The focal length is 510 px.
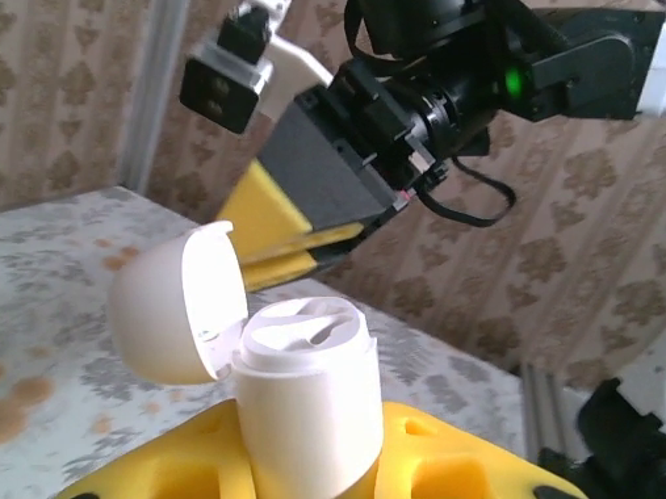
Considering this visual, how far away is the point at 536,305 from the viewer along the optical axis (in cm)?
77.2

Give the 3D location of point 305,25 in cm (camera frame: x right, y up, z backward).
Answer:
(-4.2, 33.8, -76.6)

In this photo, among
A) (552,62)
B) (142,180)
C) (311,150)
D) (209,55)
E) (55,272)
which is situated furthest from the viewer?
(142,180)

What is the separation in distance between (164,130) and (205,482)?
88.9 centimetres

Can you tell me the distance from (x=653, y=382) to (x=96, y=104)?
0.791m

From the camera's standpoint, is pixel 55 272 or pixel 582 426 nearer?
pixel 582 426

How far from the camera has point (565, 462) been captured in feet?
1.870

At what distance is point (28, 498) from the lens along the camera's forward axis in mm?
330

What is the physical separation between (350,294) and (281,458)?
2.593 ft

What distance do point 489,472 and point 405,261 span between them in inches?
29.49

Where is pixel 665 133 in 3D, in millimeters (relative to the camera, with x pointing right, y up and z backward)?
(425, 149, -672)

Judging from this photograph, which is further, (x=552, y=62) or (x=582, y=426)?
(x=582, y=426)

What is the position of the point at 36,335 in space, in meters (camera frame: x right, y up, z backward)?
(-0.281, -0.081, -0.467)

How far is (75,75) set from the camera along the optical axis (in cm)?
70.6

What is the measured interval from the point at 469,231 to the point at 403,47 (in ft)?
1.750

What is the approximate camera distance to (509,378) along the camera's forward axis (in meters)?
0.734

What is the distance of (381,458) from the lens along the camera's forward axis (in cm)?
7.2

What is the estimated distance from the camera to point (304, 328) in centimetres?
7.8

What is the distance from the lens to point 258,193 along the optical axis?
0.622 feet

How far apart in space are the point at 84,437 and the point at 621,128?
0.712m

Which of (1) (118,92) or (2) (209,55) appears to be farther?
(1) (118,92)

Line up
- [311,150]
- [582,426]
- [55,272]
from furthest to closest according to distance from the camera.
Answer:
[55,272], [582,426], [311,150]

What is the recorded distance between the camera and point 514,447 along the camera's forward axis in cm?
59.1
